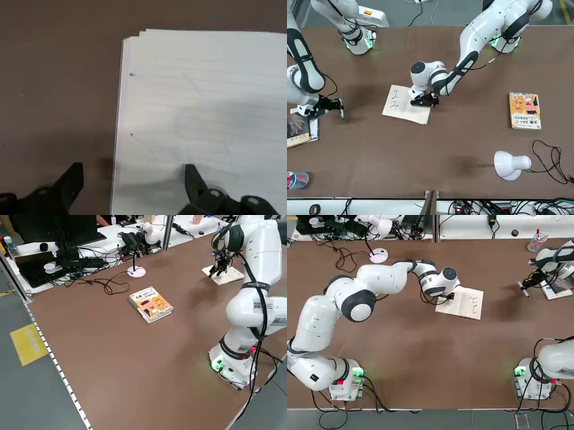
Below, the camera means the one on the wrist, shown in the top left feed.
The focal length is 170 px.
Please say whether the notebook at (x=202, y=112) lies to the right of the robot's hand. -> Yes.
